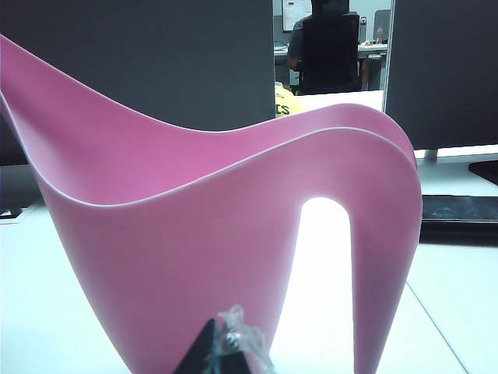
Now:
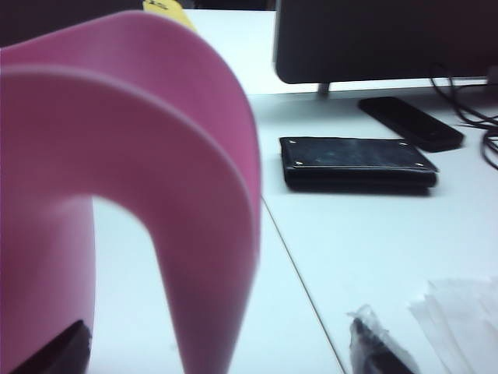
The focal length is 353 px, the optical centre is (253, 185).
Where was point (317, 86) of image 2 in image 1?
[424, 152]
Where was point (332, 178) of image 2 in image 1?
[450, 230]
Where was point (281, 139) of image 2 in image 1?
hidden
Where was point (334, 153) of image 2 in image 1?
[450, 208]
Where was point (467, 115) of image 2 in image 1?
out of view
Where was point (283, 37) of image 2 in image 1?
[390, 111]
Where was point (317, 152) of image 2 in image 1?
[432, 207]
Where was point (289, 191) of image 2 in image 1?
hidden
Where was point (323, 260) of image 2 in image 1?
[448, 300]
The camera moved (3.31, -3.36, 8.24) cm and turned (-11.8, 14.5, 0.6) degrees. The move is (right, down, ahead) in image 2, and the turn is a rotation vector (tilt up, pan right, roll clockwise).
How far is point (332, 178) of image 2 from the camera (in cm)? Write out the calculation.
Match in image 1: (450, 230)
Lens distortion: small
Corrected for the turn = (450, 230) rotated by (11.8, -14.5, -0.6) degrees = (345, 154)
Disparity in y = 154 − 178 = -24 px
Pixels from centre = 154 − 185 = -31 px
Depth = (focal length × move down − pixels from centre × move ahead) ÷ disparity = (353 × (-3.36) − (-31) × 8.24) ÷ (-24) = (-1186.08 − (-255.44)) ÷ (-24) = -930.64 ÷ (-24) = 38.8 cm
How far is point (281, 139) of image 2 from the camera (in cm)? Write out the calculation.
Match in image 1: hidden, so can't triangulate
Estimated depth ≈ 43.9 cm
